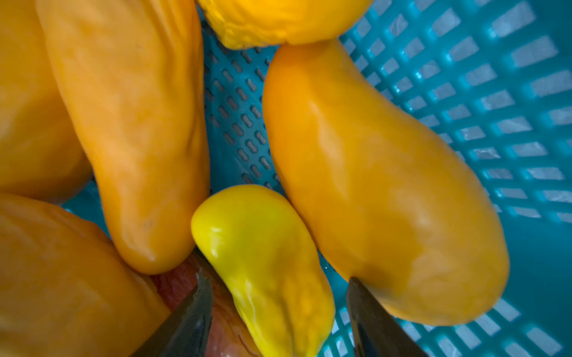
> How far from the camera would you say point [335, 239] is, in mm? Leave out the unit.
92
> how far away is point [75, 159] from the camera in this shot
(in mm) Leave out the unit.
111
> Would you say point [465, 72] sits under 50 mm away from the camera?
No
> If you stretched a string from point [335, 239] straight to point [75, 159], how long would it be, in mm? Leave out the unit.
145
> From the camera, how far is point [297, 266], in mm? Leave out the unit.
97
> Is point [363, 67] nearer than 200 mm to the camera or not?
Yes
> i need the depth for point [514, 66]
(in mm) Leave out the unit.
62
